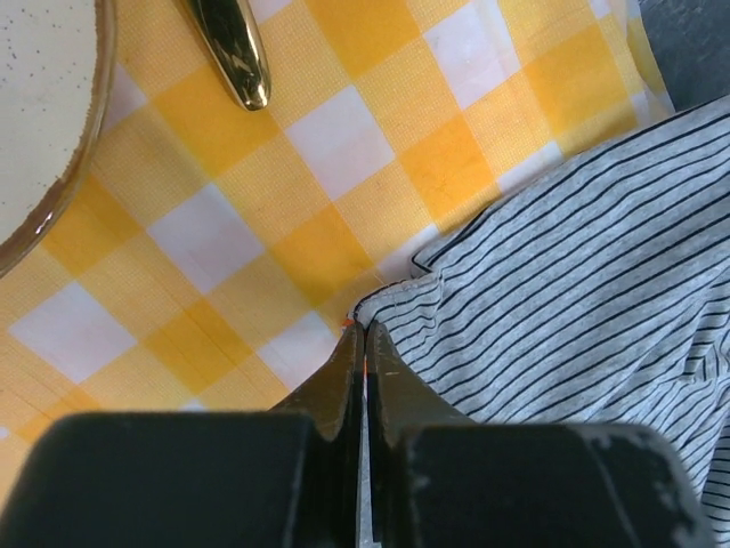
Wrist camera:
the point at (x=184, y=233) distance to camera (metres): 0.13
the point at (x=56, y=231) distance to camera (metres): 0.12
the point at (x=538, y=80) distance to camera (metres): 0.14
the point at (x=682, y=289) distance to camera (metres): 0.16
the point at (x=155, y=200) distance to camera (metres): 0.13
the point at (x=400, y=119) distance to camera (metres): 0.14
